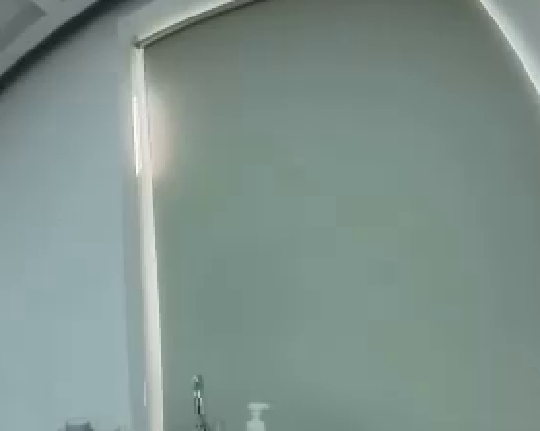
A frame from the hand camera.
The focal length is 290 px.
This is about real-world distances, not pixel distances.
Give an estimate of the distance between the point at 119,352 and the point at 214,191.
25.2 in
what depth is the point at 214,191 at
41.5 in
Estimate depth: the point at 133,391.
28.1 in
Which one is closer up, the point at 173,136 or the point at 119,352?
The point at 119,352
Need depth of the point at 261,156 from the camera.
42.3 in
Let me know whether the point at 74,53 is farther from the camera than 80 in. Reply YES or NO.
NO
